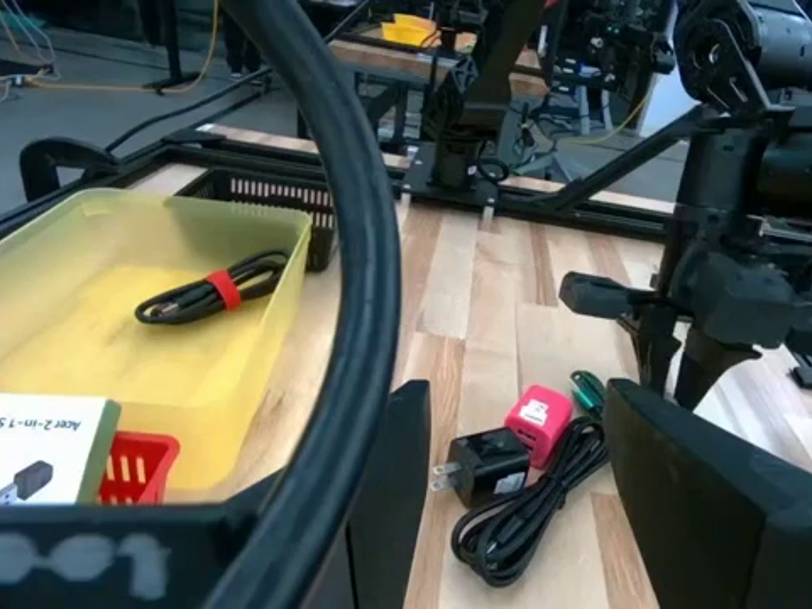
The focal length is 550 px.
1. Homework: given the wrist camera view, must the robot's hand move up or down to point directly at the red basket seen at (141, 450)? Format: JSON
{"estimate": "down"}
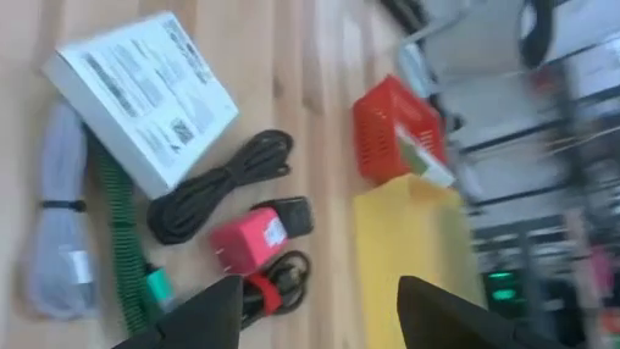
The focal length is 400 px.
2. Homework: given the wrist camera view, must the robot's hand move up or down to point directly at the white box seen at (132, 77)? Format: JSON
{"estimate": "up"}
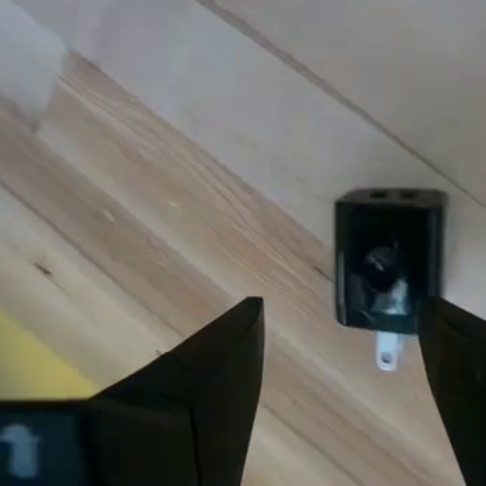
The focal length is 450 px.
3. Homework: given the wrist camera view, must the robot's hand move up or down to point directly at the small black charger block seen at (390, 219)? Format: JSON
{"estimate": "up"}
